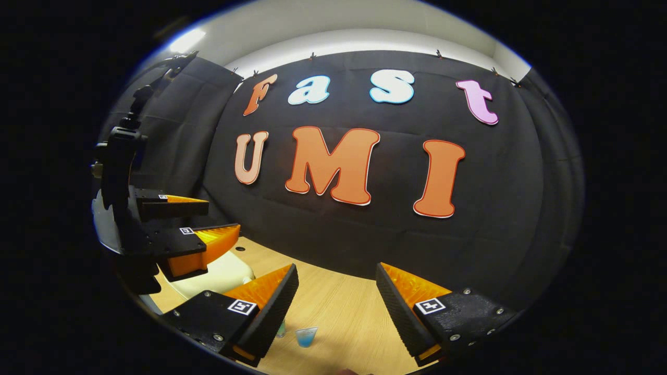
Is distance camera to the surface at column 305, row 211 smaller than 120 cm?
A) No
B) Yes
B)

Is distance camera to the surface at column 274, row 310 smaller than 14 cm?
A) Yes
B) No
A)

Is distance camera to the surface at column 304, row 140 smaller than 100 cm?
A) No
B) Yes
B)

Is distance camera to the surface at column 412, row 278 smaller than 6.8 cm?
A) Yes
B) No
B)

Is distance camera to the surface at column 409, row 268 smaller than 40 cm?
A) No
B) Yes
A)

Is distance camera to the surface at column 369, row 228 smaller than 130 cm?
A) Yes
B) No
A)

